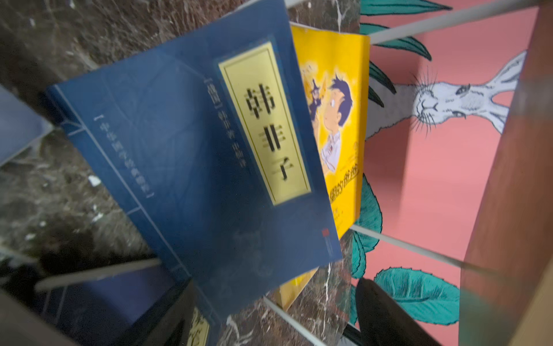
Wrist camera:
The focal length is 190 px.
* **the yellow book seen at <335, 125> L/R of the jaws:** right
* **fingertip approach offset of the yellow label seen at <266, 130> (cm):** 6.0
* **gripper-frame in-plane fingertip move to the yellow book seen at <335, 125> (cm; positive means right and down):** (6.4, -4.4)
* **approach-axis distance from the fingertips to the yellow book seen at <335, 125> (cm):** 13.5
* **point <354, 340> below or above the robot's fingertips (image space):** below
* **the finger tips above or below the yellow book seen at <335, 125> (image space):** below
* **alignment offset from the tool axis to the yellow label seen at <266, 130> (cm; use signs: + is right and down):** (-0.3, -5.8)
